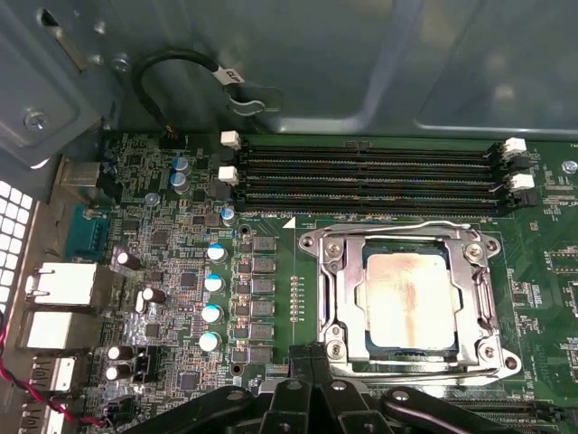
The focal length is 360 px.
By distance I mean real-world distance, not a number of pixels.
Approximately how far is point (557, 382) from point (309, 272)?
0.12 meters

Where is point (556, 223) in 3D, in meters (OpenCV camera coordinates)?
(0.142, 0.002, 0.187)

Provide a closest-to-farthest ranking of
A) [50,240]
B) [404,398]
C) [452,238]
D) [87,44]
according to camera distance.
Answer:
[404,398] < [87,44] < [50,240] < [452,238]

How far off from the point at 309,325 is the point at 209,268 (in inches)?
2.18

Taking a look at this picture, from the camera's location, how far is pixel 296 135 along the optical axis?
0.20 meters

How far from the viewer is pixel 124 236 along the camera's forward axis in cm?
18.2

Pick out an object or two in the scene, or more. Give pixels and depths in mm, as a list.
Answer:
- cpu cover (339,289): 169 mm

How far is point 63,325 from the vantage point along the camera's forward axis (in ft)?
0.46

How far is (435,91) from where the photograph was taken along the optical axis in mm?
169

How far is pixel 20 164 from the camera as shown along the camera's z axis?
0.457 ft

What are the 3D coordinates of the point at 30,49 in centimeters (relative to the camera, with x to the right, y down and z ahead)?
(-8.1, -5.4, 11.1)

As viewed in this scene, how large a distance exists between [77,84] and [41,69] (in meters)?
0.01

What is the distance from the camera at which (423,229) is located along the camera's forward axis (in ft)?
0.60

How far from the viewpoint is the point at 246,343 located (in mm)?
166

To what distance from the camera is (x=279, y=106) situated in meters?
0.19

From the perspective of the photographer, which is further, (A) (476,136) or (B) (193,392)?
(A) (476,136)

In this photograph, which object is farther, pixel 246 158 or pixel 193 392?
pixel 246 158

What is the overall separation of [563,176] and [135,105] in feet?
0.75
